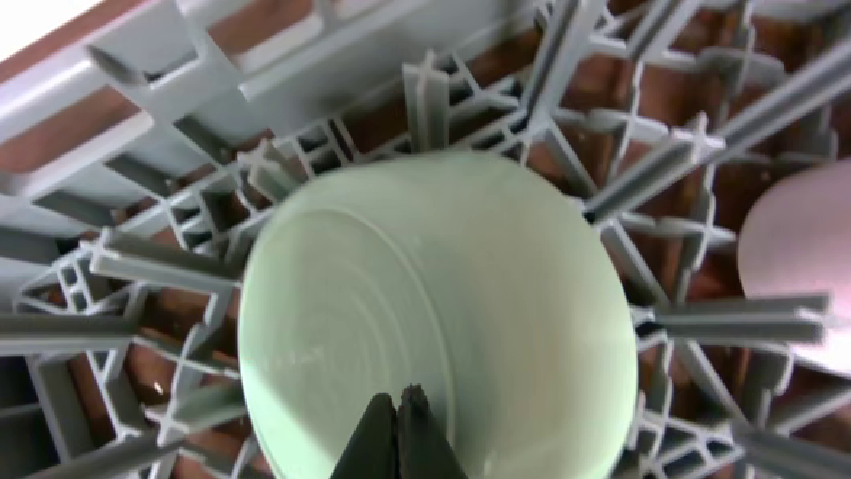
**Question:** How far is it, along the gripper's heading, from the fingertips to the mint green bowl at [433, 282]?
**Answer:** The approach depth from the fingertips to the mint green bowl at [433, 282] is about 2.1cm.

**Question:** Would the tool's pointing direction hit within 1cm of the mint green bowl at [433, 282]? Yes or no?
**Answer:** No

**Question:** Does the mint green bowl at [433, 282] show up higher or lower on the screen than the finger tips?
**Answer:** The mint green bowl at [433, 282] is higher in the shot.

